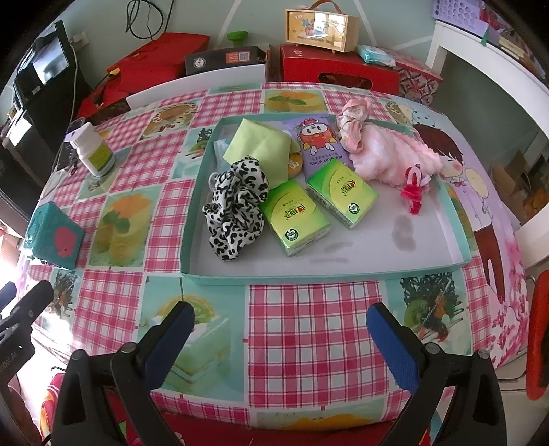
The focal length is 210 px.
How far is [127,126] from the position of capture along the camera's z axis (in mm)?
342

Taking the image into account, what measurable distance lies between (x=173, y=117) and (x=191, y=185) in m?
0.223

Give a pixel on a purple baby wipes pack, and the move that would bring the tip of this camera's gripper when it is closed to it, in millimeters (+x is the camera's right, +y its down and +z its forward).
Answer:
(316, 141), offset (45, -159, 103)

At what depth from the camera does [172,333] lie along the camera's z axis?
79 mm

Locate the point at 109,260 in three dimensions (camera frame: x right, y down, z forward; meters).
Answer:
(-0.218, 0.023, 0.208)

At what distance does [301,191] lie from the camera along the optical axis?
202mm

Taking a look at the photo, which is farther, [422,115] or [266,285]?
[422,115]

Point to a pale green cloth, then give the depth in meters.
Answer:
[257, 144], 0.203 meters

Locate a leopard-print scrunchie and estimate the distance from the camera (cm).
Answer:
(237, 209), 18.0 cm

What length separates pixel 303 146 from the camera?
23.2 centimetres

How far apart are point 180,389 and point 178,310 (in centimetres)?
12.3

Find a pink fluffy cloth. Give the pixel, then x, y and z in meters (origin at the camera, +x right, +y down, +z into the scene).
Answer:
(391, 154), at (0.132, -0.102, 0.206)

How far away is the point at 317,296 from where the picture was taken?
0.184m

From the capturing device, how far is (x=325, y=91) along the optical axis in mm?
347

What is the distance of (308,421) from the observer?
0.132 m

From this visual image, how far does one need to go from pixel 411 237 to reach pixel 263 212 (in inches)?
6.51

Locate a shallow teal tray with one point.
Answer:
(220, 274)

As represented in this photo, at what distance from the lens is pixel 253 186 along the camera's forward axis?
183 millimetres

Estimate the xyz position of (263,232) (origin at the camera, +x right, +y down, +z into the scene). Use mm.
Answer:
(-15, -10, 211)

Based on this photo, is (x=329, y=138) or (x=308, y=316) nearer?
(x=308, y=316)

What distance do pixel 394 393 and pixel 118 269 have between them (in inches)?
12.91
